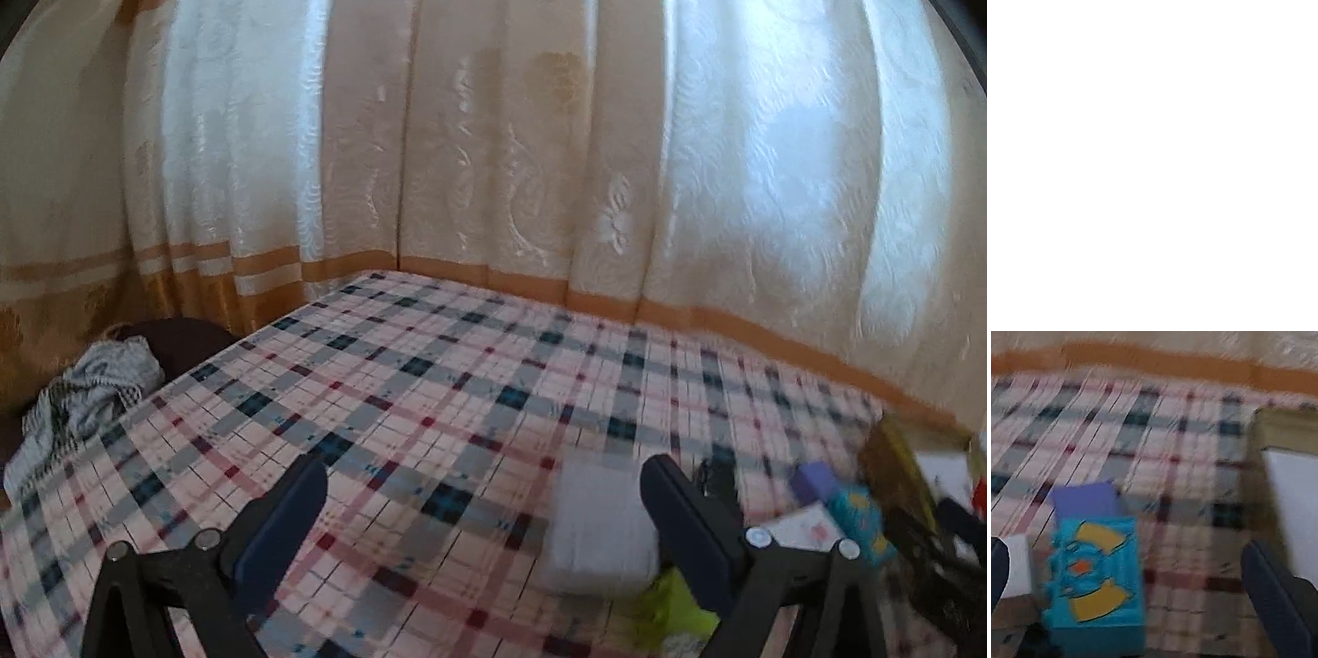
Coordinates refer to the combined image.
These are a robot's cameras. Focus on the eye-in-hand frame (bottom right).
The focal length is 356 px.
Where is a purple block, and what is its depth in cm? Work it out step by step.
Position in the image: (1088, 501)
Edges: (1053, 503), (1117, 498)
Size in pixels = √((1117 - 1053)² + (503 - 498)²) = 64 px
True size ≈ 3.8 cm
Distance from the camera = focal length × true size / size in pixels = 356 × 3.8 / 64 = 21.1 cm
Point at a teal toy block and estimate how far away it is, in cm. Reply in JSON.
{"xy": [1095, 587], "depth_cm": 14.4}
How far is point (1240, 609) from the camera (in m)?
0.162
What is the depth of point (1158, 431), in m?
0.307
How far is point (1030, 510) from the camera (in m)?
0.228
